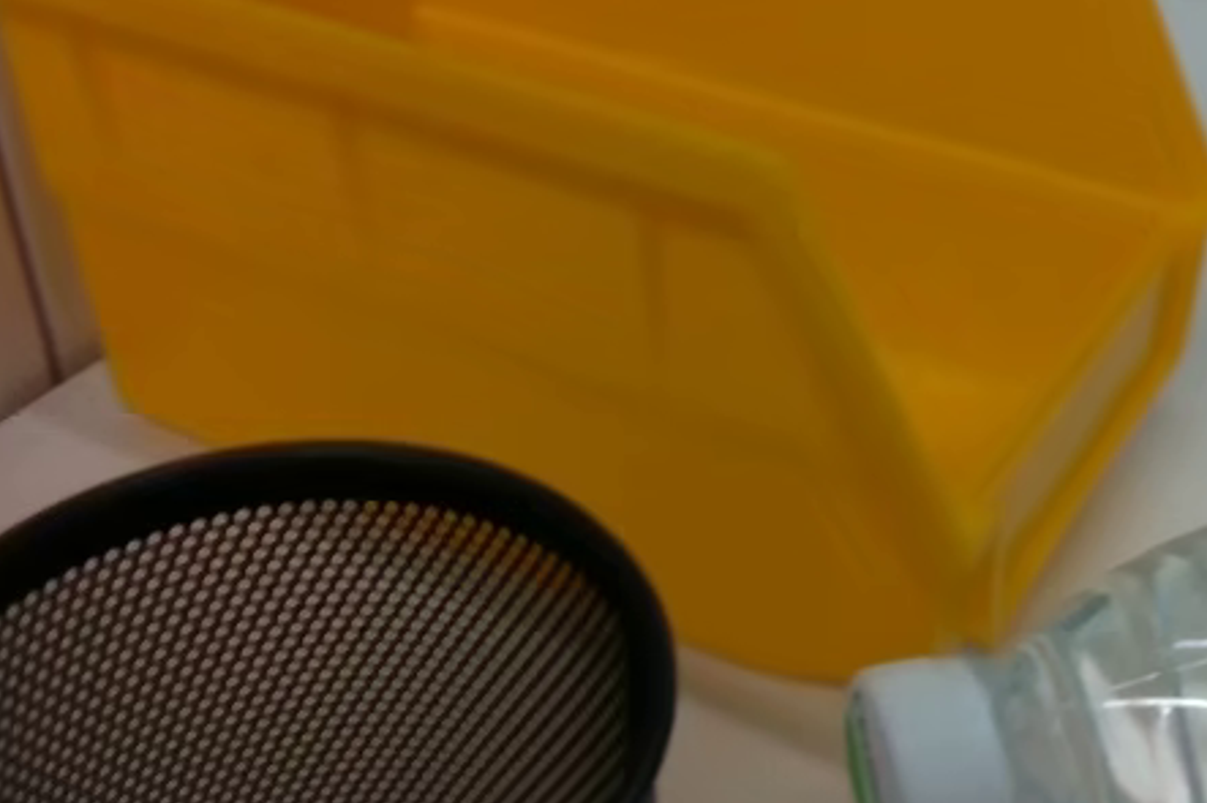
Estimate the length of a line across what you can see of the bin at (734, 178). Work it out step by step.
Physical span ≈ 23.9 cm
Edges: (22, 101), (1185, 329)
Span in the image = √((1185 − 22)² + (329 − 101)²) = 1185 px
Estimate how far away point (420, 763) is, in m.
0.222
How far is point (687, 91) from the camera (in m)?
0.398
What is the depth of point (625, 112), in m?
0.247
